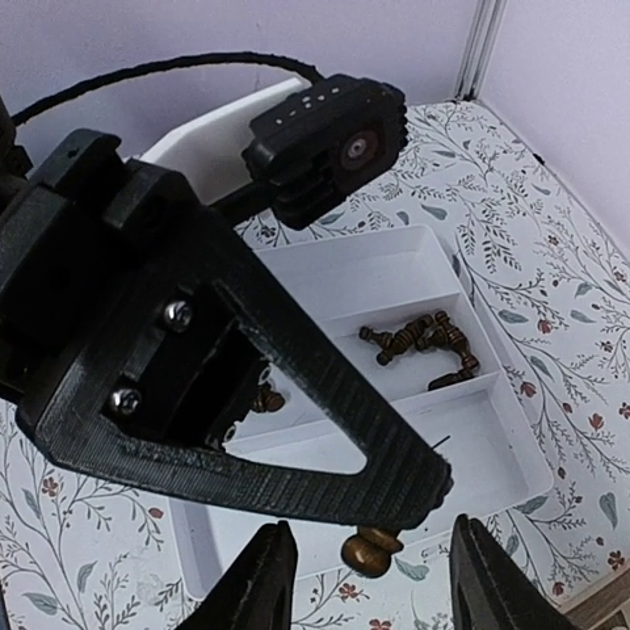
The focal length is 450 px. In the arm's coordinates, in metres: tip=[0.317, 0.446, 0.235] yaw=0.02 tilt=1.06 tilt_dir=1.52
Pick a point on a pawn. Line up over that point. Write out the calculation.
Pawn: at (369, 550)
Where the gripper would land: (370, 540)
Gap right in the image: about -0.002 m
Gap up in the image: about -0.004 m
Image right, in the arm's axes = (cos(yaw), sin(yaw)) = (cos(0.02), sin(0.02)) = (1.000, 0.020)
Image up, in the arm's axes = (-sin(yaw), cos(yaw)) = (-0.020, 1.000)
Move = gap right * image right + gap up * image up = -0.002 * (1.000, 0.020) + (-0.004) * (-0.020, 1.000) = (-0.002, -0.004) m
Target = tip + move = (0.317, 0.446) + (-0.002, -0.004) = (0.315, 0.442) m
Distance to move = sqrt((-0.002)^2 + (-0.004)^2) = 0.004 m
Lined up to begin with (within 0.02 m)? 0.004 < 0.02, so yes
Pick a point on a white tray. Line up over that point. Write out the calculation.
White tray: at (378, 278)
Where the gripper would land: (370, 540)
Gap right in the image: about 0.038 m
Gap up in the image: about 0.255 m
Image right, in the arm's axes = (cos(yaw), sin(yaw)) = (cos(0.02), sin(0.02)) = (1.000, 0.020)
Image up, in the arm's axes = (-sin(yaw), cos(yaw)) = (-0.020, 1.000)
Move = gap right * image right + gap up * image up = 0.038 * (1.000, 0.020) + 0.255 * (-0.020, 1.000) = (0.033, 0.256) m
Target = tip + move = (0.317, 0.446) + (0.033, 0.256) = (0.350, 0.702) m
Distance to move = sqrt(0.033^2 + 0.256^2) = 0.258 m
Lined up to begin with (within 0.02 m)? 0.258 >= 0.02, so no
